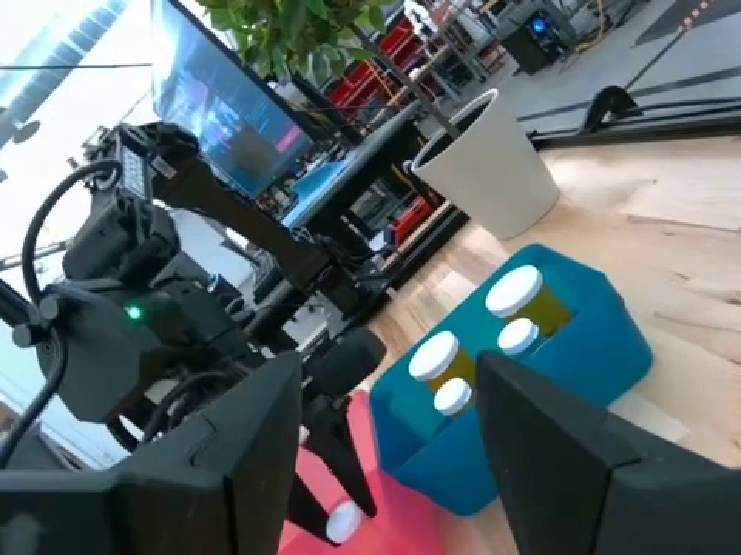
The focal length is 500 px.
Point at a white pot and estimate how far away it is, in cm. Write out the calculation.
Position in the image: (488, 174)
Edges: (457, 204), (527, 139)
Span in pixels = sqrt((527 - 457)^2 + (204 - 139)^2) = 96 px
Actual span: about 10.7 cm
Depth = focal length * actual span / span in pixels = 500 * 10.7 / 96 = 55.7 cm
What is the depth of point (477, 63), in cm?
462.8
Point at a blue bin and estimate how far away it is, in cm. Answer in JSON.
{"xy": [595, 356], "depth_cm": 30.1}
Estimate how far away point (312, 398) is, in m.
0.33
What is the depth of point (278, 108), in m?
1.07
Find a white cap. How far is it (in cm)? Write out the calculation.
Position in the image: (514, 290)
Edges: (490, 311), (538, 270)
Span in pixels = sqrt((538 - 490)^2 + (311 - 270)^2) = 63 px
Actual span: about 4.5 cm
Depth = focal length * actual span / span in pixels = 500 * 4.5 / 63 = 35.7 cm
